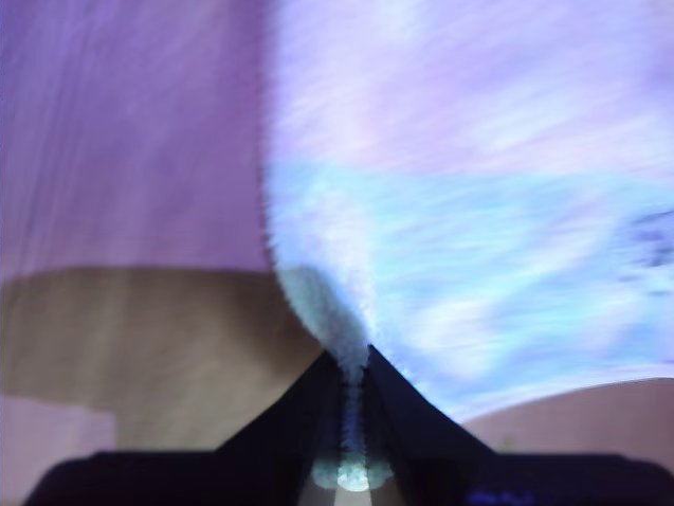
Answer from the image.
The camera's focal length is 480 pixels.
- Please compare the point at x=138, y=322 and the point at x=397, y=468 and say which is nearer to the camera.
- the point at x=397, y=468
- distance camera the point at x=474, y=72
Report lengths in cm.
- ~14.7 centimetres
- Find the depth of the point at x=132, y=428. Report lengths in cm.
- ~13.3 centimetres
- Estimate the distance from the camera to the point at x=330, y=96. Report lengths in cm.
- ~13.7 centimetres
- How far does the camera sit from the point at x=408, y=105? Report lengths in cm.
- ~14.3 centimetres
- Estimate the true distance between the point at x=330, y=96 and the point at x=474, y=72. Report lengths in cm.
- ~4.7 centimetres
